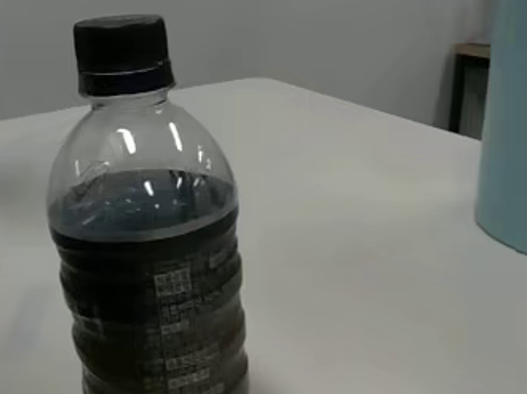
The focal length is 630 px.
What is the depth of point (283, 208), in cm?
52.3
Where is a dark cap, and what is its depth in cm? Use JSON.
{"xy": [106, 58], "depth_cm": 19.3}
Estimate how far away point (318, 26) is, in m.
1.614
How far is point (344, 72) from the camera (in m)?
1.710
